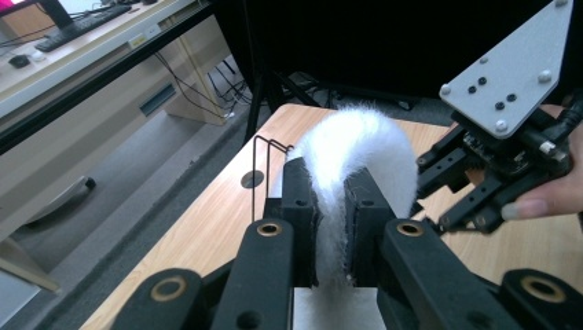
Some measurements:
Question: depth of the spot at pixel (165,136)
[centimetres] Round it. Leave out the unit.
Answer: 194

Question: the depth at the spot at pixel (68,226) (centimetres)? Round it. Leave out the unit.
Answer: 158

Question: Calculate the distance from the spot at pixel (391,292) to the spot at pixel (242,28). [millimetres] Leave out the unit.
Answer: 1520

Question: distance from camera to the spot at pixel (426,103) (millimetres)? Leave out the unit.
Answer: 1550

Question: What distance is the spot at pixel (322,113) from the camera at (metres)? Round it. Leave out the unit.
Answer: 0.71

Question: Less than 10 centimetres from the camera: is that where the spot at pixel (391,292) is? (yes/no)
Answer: Yes

